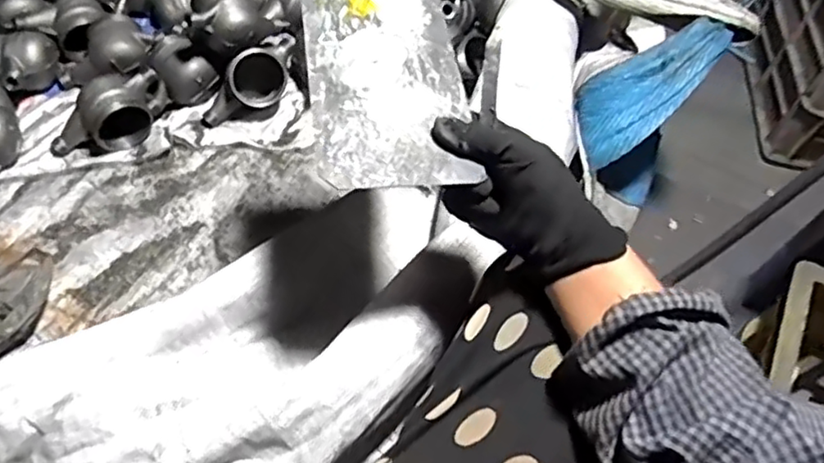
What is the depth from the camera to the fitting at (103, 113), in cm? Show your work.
Opposite edges: (52, 153), (154, 75)
Actual size across the view ≈ 17.8 cm
Apparent size = √((154 − 52)² + (153 − 75)²) = 128 px
Focal length ≈ 640 px
Depth = focal length × actual size / apparent size = 640 × 17.8 / 128 = 89.0 cm
